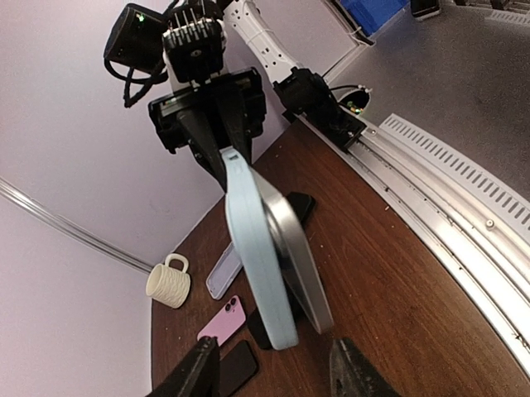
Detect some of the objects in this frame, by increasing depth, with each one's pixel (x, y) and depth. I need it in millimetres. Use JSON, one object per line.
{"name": "black smartphone", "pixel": [237, 368], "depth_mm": 417}
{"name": "pink smartphone", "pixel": [232, 317], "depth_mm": 492}
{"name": "black smartphone", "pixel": [303, 204], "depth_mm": 504}
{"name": "white mug", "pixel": [169, 286], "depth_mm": 626}

